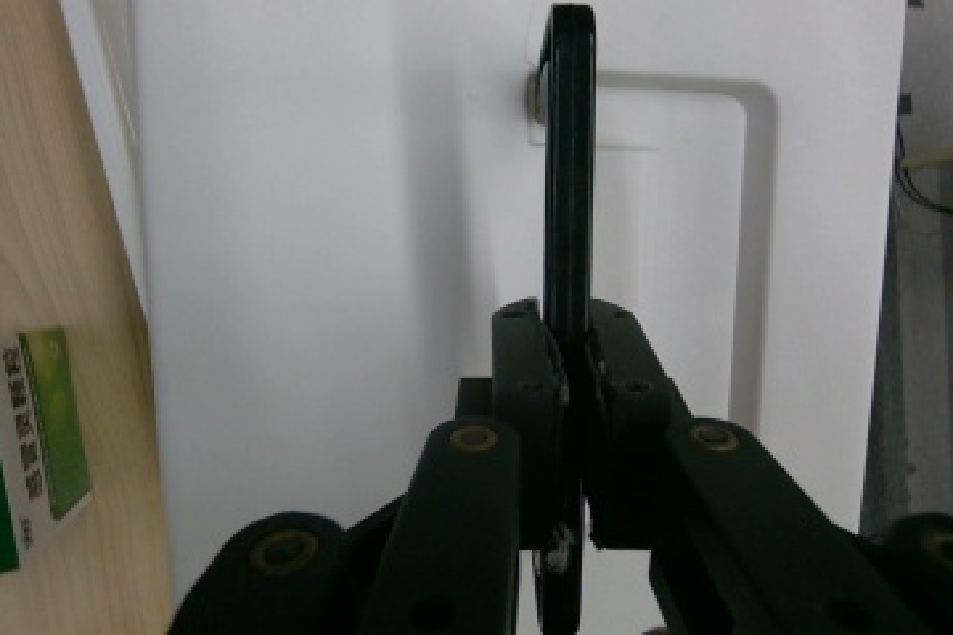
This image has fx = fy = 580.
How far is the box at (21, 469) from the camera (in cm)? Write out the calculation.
Physical span ≈ 8.8 cm
Endpoints: (21, 334), (21, 564)
Span in the image = 564 - 334 = 230 px
Depth = focal length * physical span / span in the image = 580 * 8.8 / 230 = 22.2 cm
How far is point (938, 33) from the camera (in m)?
1.339
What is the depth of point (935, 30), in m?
1.334
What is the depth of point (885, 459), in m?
1.350
